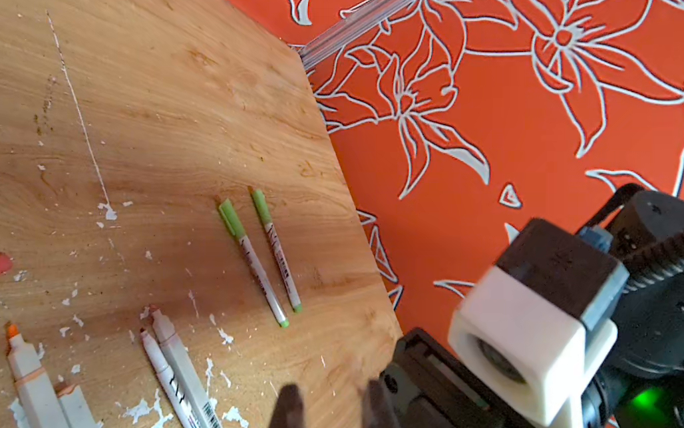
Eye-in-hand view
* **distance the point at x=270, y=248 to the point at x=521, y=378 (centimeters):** 41.4
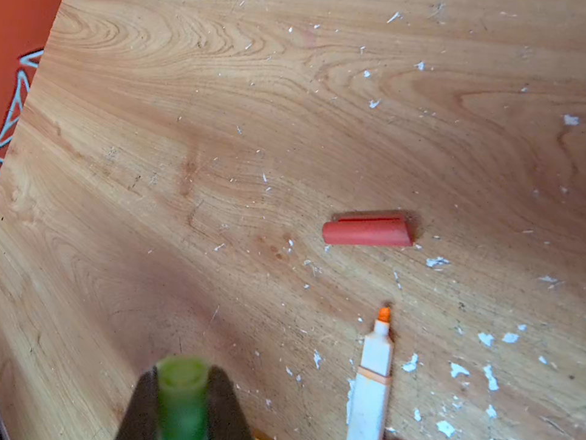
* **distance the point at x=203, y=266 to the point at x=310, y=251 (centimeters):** 7.7
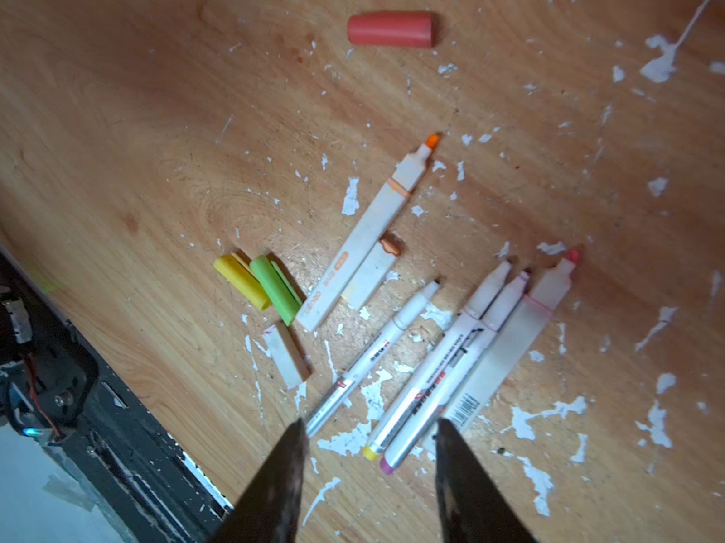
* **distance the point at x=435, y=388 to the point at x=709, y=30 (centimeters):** 17.8
